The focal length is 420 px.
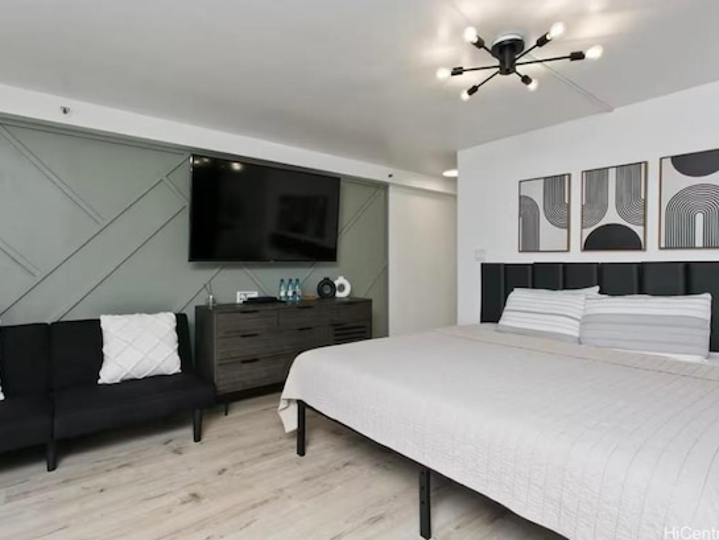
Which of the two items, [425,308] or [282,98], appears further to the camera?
[425,308]

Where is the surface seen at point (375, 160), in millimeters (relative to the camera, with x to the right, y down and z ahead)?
(163, -1165, 4465)

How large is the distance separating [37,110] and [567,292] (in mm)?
3745

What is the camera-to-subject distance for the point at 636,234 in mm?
2928

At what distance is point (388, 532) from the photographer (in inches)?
71.0

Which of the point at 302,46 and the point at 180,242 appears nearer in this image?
the point at 302,46

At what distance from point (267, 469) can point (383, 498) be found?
68 centimetres

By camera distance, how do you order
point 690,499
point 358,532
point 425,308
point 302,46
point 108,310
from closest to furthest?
point 690,499, point 358,532, point 302,46, point 108,310, point 425,308

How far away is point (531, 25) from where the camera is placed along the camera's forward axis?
2045 mm

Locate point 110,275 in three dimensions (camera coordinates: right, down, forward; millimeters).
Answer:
(-1867, 39, 3071)

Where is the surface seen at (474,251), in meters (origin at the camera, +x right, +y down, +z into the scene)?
(1.08, -0.17, 3.99)

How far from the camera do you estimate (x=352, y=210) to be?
462 centimetres

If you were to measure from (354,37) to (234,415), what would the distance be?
2655 mm

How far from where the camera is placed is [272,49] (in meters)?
2.22

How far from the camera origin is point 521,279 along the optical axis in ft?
11.7

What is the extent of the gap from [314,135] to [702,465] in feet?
10.6

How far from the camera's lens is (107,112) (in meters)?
2.90

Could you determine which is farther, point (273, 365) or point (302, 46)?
point (273, 365)

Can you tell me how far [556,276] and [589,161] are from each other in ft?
2.91

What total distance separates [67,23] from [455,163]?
3.56 metres

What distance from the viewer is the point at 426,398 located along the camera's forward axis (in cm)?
175

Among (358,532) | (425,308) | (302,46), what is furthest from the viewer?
(425,308)

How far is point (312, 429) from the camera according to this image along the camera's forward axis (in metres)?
2.84
